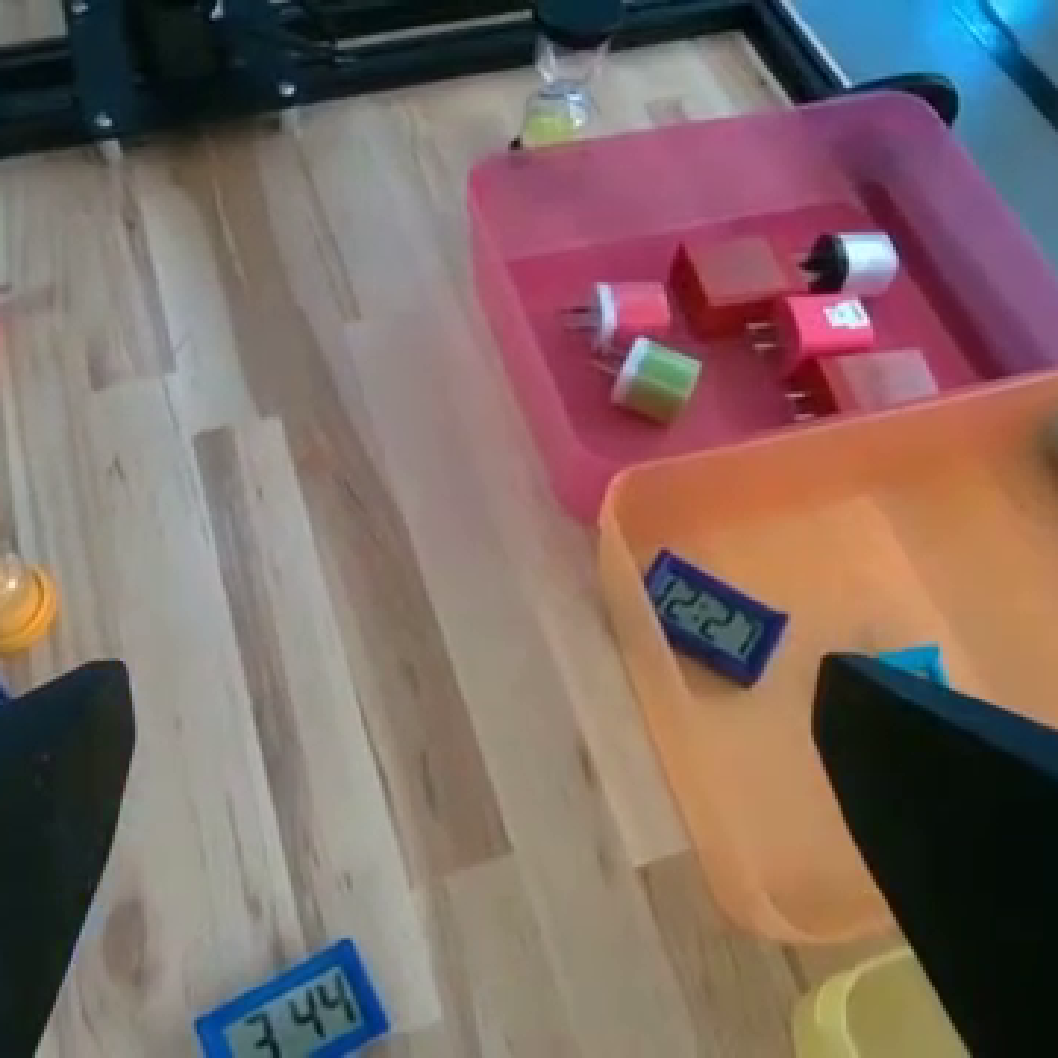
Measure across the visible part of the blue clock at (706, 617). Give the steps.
Physical span ≈ 3.5 cm
Endpoints: (688, 652), (725, 585)
Span in pixels = sqrt((725 - 688)^2 + (652 - 585)^2) = 77 px
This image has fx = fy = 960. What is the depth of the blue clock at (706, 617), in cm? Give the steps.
Distance = focal length * physical span / span in pixels = 960 * 3.5 / 77 = 43.6 cm
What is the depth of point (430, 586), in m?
0.433
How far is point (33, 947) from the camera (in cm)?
8.3
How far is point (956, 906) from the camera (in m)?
0.085
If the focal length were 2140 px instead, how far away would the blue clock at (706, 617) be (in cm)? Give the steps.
Distance = focal length * physical span / span in pixels = 2140 * 3.5 / 77 = 97.3 cm
